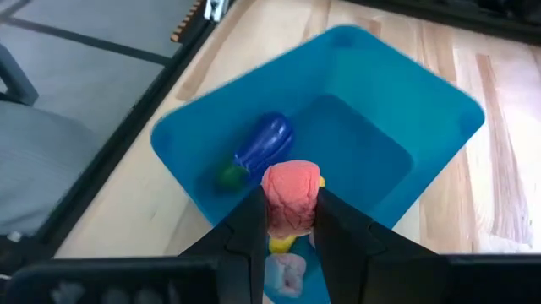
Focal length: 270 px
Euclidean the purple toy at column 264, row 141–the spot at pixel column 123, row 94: 142 cm.
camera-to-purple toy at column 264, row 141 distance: 20 cm.
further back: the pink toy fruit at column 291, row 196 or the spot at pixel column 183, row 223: The spot at pixel column 183, row 223.
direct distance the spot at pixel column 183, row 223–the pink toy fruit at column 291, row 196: 12 cm.
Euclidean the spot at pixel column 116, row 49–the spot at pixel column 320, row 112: 171 cm.
